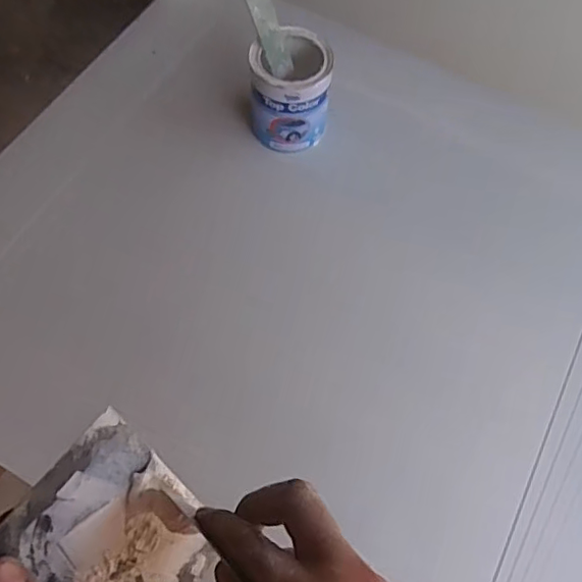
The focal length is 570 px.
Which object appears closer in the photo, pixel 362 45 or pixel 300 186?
pixel 300 186

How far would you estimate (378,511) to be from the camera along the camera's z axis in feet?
2.263

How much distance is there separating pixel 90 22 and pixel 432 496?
218.2cm

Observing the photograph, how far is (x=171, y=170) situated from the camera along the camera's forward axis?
86.3 centimetres

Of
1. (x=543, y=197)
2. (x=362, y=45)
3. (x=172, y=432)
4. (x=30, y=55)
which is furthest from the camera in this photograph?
(x=30, y=55)

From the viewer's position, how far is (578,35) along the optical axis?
5.836 ft

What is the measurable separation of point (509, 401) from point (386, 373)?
15.8cm

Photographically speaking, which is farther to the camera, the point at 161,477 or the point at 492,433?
the point at 492,433

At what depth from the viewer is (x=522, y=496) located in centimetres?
64.9

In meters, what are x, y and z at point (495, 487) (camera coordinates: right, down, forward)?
(0.236, 0.227, 0.662)

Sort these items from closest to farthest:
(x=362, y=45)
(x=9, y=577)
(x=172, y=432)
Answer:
1. (x=9, y=577)
2. (x=172, y=432)
3. (x=362, y=45)

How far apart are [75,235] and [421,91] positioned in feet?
2.565

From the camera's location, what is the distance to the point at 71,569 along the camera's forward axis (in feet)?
0.915

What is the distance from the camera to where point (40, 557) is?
0.880 feet

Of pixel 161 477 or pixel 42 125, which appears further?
pixel 42 125

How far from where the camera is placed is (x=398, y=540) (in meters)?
0.666

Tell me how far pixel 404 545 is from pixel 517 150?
3.912 feet

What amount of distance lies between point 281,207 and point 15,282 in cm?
38.8

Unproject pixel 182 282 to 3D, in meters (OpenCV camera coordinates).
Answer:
(-0.159, -0.012, 0.846)

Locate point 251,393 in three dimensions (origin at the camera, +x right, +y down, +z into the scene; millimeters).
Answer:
(-56, 145, 811)

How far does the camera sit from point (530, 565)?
2.027 feet

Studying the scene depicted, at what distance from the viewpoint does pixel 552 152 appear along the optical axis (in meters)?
1.628

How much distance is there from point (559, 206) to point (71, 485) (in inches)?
65.90
